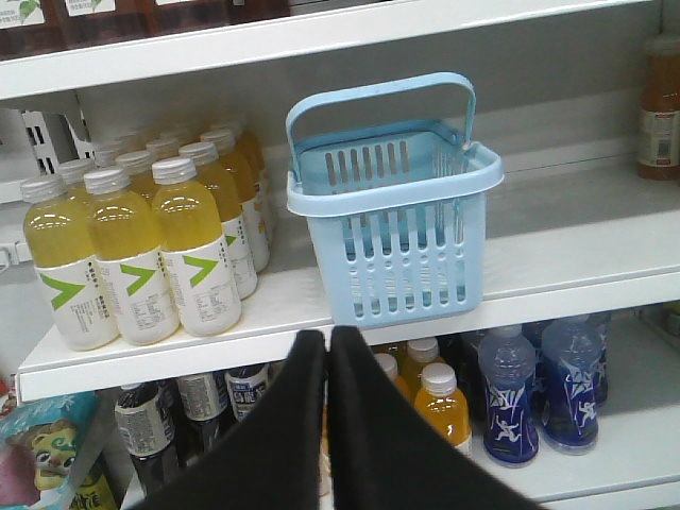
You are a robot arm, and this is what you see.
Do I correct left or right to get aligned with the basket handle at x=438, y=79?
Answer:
right
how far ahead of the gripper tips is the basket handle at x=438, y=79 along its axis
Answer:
36.7 centimetres
